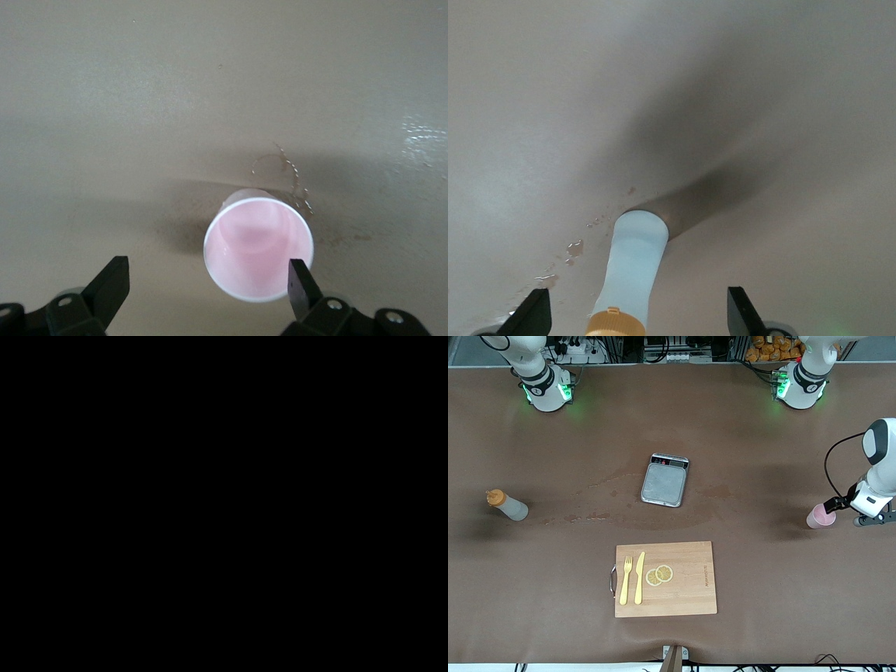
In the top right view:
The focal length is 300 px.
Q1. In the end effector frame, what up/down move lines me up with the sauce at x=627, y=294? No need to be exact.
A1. Down 51 mm.

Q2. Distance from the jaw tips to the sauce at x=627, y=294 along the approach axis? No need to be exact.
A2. 95 mm.

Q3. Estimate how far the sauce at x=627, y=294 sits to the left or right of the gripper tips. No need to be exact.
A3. Left 16 mm.

